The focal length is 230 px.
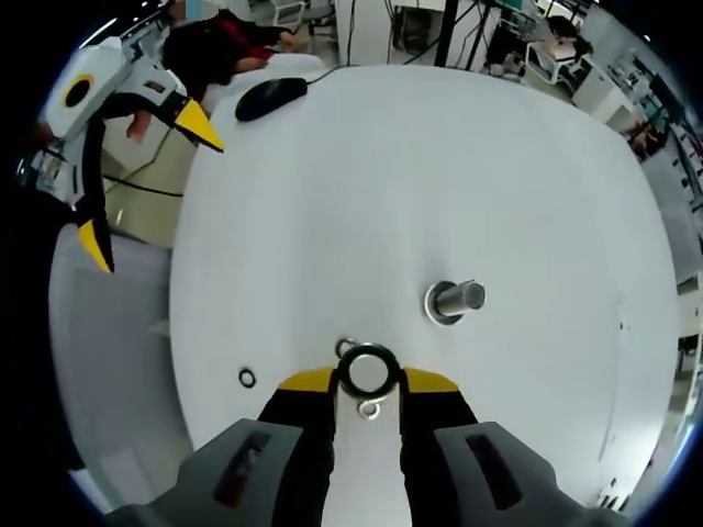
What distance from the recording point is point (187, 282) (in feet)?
0.66

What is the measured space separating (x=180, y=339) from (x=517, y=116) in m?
0.55

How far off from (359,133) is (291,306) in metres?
0.20

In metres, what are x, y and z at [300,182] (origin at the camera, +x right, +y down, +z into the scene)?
(-0.061, -0.088, 0.221)

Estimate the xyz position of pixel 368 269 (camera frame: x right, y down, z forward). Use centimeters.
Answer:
(0.7, 0.0, 19.8)

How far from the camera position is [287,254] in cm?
20.3

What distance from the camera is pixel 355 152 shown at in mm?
229

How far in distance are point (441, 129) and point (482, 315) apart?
0.22 meters

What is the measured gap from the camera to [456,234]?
0.20 m

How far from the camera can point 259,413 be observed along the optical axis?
6.66 inches

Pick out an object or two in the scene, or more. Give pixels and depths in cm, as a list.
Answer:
- large washer (368, 348): 12.8 cm

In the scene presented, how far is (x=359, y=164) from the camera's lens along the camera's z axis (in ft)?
0.74

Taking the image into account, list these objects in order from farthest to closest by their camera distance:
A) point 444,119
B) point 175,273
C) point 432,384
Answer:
point 444,119, point 175,273, point 432,384

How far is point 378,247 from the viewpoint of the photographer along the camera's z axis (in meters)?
0.20

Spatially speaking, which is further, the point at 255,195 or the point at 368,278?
the point at 255,195

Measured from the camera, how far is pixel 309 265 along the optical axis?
0.657ft

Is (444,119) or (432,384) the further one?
(444,119)

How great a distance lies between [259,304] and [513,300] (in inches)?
9.28
